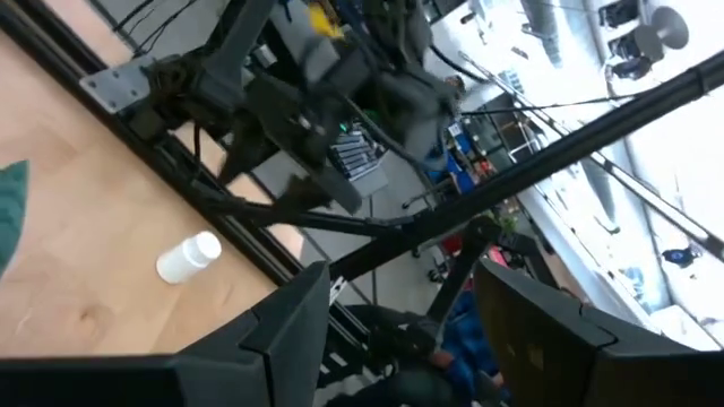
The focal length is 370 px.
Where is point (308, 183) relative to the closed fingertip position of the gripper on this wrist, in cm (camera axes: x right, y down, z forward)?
(-6.2, -4.1, 22.8)

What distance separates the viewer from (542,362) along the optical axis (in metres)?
0.071

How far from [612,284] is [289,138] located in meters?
4.906

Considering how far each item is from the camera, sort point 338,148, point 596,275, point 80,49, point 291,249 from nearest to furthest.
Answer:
point 80,49, point 291,249, point 338,148, point 596,275

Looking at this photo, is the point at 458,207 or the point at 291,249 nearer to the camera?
the point at 458,207

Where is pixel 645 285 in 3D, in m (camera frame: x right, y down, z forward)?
(3.085, 0.859, 3.985)

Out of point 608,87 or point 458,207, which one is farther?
point 608,87

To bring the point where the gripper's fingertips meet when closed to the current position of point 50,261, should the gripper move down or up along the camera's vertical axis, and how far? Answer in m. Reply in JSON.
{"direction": "down", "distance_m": 0.032}

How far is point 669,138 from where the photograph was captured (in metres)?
3.076

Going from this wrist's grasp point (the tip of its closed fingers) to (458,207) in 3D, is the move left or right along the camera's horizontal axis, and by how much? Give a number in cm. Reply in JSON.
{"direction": "right", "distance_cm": 13.4}

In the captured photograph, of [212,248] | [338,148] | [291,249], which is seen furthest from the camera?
[338,148]

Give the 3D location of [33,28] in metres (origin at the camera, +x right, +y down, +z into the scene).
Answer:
(-0.398, -0.214, 0.436)

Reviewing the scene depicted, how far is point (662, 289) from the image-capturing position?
3906 millimetres

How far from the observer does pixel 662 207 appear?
295.0 cm

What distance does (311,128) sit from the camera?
0.323m

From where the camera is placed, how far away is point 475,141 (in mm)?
4491

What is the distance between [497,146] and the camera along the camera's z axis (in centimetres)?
442.7

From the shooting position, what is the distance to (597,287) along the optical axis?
4.294 m

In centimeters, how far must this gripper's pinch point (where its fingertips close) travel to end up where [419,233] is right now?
48.3

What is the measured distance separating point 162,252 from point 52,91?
0.231 meters

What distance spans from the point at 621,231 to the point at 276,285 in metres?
4.507

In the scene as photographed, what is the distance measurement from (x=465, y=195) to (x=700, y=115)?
3.358m

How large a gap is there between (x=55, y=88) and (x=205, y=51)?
0.183 meters

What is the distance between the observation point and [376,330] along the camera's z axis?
0.805 meters

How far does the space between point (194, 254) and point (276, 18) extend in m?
0.772

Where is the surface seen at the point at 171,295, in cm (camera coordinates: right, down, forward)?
(-23.4, 10.7, 43.9)

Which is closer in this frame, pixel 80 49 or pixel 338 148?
pixel 80 49
